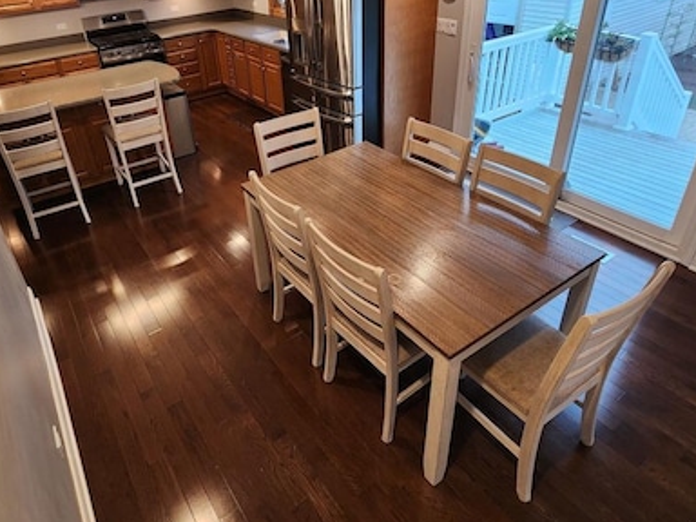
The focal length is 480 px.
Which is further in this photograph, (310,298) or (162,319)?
(162,319)

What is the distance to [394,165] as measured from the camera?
263 centimetres

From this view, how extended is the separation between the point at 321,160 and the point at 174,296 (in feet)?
4.02

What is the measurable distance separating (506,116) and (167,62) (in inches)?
152

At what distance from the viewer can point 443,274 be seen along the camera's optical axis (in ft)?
6.28

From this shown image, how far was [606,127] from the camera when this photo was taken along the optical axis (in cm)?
365

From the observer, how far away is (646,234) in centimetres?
333

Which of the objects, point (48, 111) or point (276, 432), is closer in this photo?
point (276, 432)

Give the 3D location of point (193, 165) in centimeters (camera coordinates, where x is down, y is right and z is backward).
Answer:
(-91, -148, -435)

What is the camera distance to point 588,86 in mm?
3273

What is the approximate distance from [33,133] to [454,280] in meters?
3.02

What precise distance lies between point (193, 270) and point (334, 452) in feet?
5.03

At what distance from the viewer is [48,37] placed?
4.92 meters

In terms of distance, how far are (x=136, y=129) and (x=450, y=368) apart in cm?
306

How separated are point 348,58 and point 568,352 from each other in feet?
9.17

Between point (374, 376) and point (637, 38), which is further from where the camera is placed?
point (637, 38)

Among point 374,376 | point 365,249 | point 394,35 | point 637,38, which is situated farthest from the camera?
point 394,35

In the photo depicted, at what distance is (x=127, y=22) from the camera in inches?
204

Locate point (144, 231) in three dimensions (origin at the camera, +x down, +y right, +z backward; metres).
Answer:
(-0.23, -1.55, -3.50)

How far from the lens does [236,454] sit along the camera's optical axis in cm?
214

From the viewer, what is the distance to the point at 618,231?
346 cm

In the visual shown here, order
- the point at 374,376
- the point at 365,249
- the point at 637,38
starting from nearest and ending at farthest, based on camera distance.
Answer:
the point at 365,249 → the point at 374,376 → the point at 637,38

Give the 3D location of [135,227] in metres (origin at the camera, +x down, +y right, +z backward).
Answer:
(-0.26, -1.65, -3.55)
